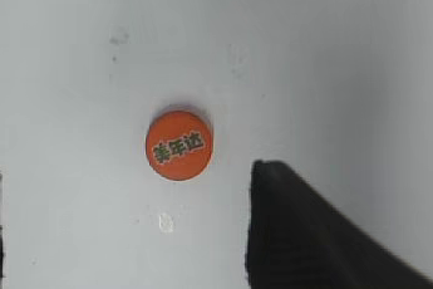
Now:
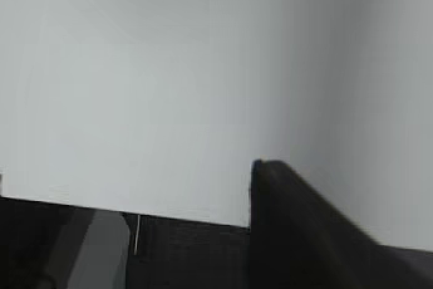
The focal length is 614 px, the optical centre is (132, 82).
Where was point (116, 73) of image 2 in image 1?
out of view
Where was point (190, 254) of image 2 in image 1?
out of view
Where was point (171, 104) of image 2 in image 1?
out of view
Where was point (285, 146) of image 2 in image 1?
out of view
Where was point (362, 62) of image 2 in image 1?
out of view
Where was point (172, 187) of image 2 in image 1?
out of view
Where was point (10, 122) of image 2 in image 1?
out of view
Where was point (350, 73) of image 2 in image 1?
out of view
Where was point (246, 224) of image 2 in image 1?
on the gripper
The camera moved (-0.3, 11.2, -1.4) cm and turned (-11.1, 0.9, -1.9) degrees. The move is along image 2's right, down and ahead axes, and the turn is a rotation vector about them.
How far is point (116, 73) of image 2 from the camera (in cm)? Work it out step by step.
Match in image 1: out of view, so can't triangulate
Estimated depth: about 31.5 cm
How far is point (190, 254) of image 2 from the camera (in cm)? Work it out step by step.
Match in image 1: out of view, so can't triangulate
Estimated depth: about 98.3 cm
